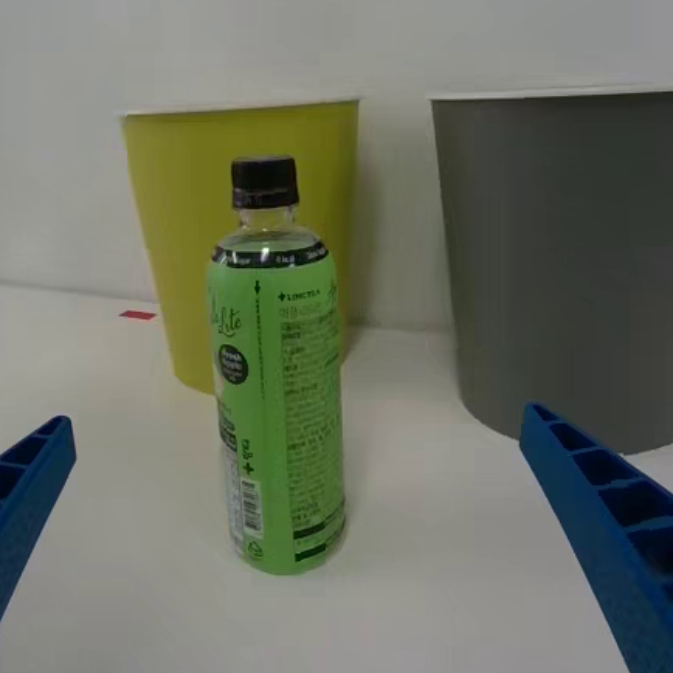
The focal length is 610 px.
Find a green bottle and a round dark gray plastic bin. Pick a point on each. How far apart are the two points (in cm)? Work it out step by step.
Green bottle: at (270, 300), depth ≈ 26.8 cm
Round dark gray plastic bin: at (560, 247), depth ≈ 34.6 cm
Offset across the image ≈ 16.4 cm
Depth offset = 34.6 - 26.8 = 7.8 cm
Total distance = sqrt(offset across the image^2 + depth offset^2) = sqrt(16.4^2 + 7.8^2) = 18.2 cm
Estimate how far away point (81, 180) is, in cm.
72.0
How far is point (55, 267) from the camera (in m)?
0.778
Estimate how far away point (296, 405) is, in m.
0.283
